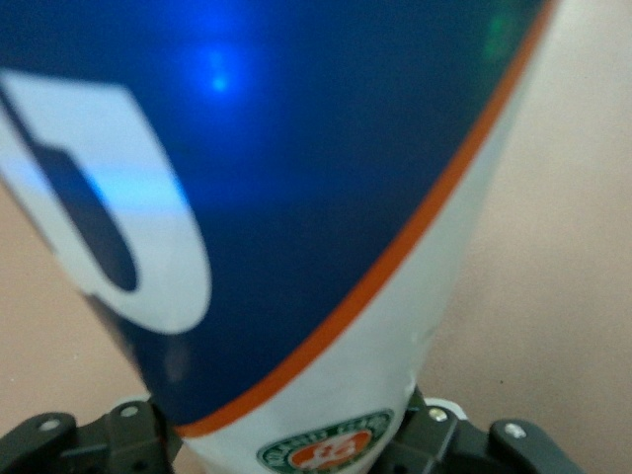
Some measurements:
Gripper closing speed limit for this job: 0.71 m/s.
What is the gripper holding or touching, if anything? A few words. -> A blue and white container
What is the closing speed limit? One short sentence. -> The gripper closing speed limit is 0.71 m/s.
I'd like the distance from the camera to the spot at column 52, row 303. (Unit: centimetres) No need to be exact. -> 23
Are the camera and the spot at column 295, row 119 less than 9 centimeters apart? -> Yep.
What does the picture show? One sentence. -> A close-up shows a shiny blue and white container with an orange stripe and a green and orange logo, between black gripper parts over a plain beige surface.
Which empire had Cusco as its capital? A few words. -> The Inca Empire
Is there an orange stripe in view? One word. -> Yes
Relative to the camera, is the can at column 297, row 197 nearer than the spot at column 598, row 141? -> Yep.
